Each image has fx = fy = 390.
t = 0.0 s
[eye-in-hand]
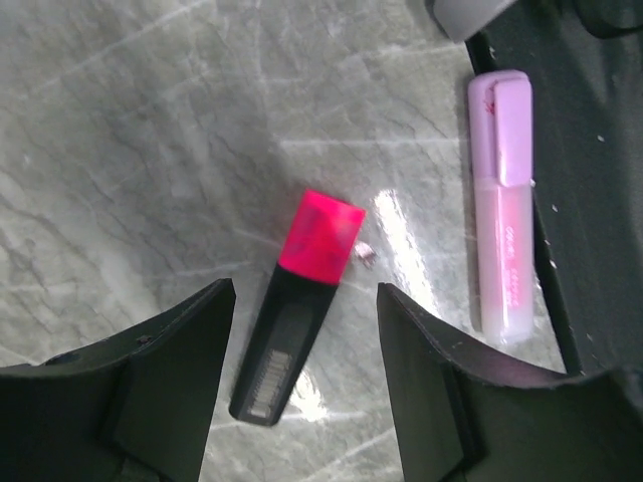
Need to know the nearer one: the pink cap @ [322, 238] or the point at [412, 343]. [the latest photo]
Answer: the point at [412, 343]
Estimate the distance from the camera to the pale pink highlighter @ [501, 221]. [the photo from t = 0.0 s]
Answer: 165 mm
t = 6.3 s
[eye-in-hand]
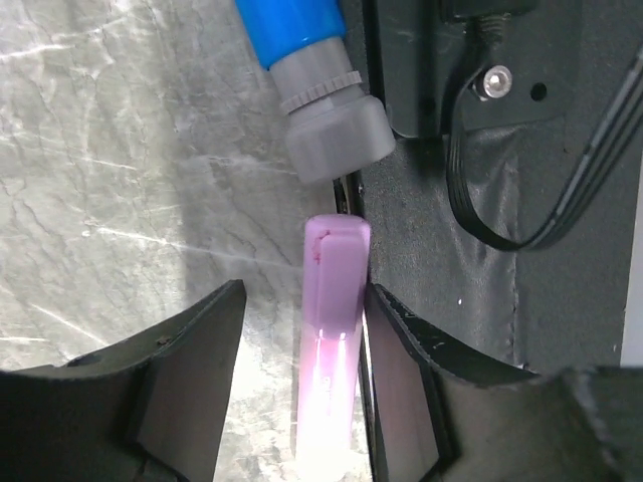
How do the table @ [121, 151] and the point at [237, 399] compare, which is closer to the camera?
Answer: the table @ [121, 151]
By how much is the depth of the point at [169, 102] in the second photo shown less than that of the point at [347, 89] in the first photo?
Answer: 27 mm
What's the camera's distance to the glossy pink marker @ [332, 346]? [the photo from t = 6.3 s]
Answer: 146 mm
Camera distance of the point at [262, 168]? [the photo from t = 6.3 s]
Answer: 141 mm
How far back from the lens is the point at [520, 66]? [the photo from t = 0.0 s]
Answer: 164 mm
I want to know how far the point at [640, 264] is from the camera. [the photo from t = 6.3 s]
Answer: 169 mm
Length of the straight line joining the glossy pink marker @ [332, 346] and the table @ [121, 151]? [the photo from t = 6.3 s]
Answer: 102 mm
